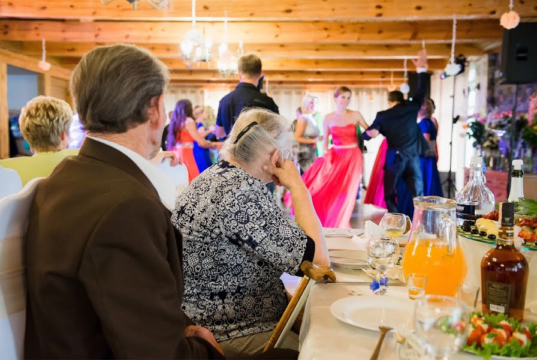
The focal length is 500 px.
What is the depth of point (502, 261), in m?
0.955
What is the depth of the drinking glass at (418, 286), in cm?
101.6
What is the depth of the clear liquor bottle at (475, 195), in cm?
168.6
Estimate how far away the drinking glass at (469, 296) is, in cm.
102.1
